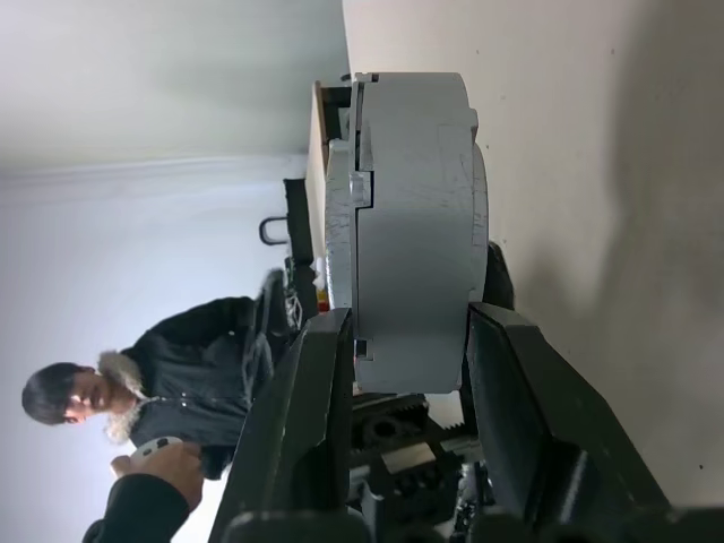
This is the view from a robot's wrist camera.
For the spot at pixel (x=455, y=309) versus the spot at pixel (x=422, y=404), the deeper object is the spot at pixel (x=422, y=404).
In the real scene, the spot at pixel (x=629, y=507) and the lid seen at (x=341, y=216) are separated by 7.3cm, point to point.
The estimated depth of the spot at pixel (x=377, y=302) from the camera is 9.9cm.
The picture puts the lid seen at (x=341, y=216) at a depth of 10.1cm.
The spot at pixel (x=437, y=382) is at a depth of 10.6cm.
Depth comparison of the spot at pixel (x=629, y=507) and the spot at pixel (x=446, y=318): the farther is the spot at pixel (x=446, y=318).
